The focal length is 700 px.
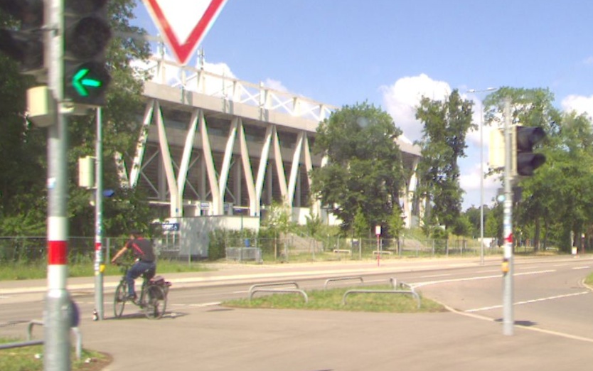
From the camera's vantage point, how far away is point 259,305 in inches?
677

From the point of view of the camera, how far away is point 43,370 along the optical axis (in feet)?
26.9

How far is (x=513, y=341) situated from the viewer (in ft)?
31.0

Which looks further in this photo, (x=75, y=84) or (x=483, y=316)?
(x=483, y=316)

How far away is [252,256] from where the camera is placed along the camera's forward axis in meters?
61.4

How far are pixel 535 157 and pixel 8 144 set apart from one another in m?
40.1

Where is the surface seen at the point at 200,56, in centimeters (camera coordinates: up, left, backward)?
(87, 65, -522)

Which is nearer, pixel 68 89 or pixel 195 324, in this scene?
pixel 68 89

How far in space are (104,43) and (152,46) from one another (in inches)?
19.6

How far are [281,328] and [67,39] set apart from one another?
7718mm

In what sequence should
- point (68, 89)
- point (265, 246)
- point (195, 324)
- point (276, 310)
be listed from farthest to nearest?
1. point (265, 246)
2. point (276, 310)
3. point (195, 324)
4. point (68, 89)

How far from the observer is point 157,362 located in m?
8.61

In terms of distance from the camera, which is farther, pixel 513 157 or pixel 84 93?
pixel 513 157

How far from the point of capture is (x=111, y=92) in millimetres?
5035

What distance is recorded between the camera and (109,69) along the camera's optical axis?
4.85 metres

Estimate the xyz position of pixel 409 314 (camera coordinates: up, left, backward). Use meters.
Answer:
(-2.54, -2.33, -13.99)

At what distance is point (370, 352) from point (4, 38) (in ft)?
18.8

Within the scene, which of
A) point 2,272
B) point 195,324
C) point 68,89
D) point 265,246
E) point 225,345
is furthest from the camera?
point 265,246

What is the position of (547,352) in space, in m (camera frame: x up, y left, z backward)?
(-2.06, -3.22, -8.50)

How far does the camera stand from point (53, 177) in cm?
4434

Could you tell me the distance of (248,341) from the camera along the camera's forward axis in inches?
402

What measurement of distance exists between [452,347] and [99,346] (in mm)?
4914

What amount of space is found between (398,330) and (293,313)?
414 centimetres
